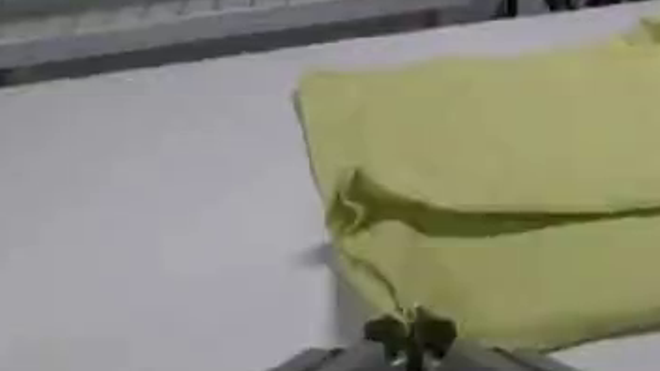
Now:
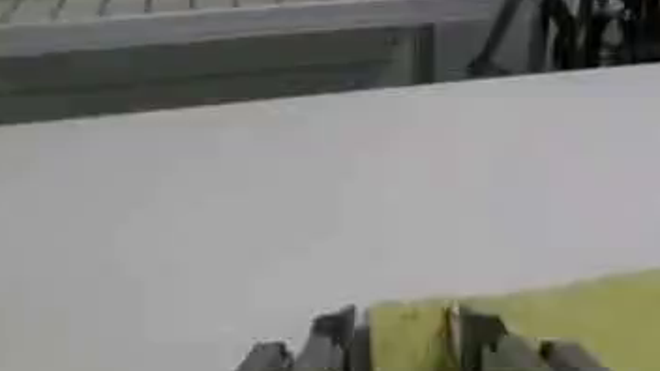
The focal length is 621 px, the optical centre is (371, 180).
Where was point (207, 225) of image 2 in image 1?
[187, 117]
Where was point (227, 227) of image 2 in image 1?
[200, 117]
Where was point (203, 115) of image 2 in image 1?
[198, 63]
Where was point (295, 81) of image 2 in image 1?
hidden
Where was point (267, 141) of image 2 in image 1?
[239, 74]
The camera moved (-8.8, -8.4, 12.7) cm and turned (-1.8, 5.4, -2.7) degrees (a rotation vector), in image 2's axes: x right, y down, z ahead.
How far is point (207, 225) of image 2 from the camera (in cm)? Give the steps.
Match in image 1: (187, 117)
Lens distortion: small
Without the rotation = (187, 117) rotated by (1.8, -5.4, 2.7) degrees = (124, 84)
Parallax in y = 84 − 225 = -141 px
Pixels from centre = 84 − 180 = -96 px
Depth = (focal length × move down − pixels from centre × move ahead) ÷ parallax = (621 × (-8.4) − (-96) × 12.7) ÷ (-141) = (-5216.4 − (-1219.2)) ÷ (-141) = -3997.2 ÷ (-141) = 28.3 cm
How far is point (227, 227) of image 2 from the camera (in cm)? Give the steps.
Match in image 1: (200, 117)
Lens distortion: small
Without the rotation = (200, 117) rotated by (1.8, -5.4, 2.7) degrees = (138, 85)
Parallax in y = 85 − 227 = -142 px
Pixels from centre = 85 − 180 = -95 px
Depth = (focal length × move down − pixels from centre × move ahead) ÷ parallax = (621 × (-8.4) − (-95) × 12.7) ÷ (-142) = (-5216.4 − (-1206.5)) ÷ (-142) = -4009.9 ÷ (-142) = 28.2 cm
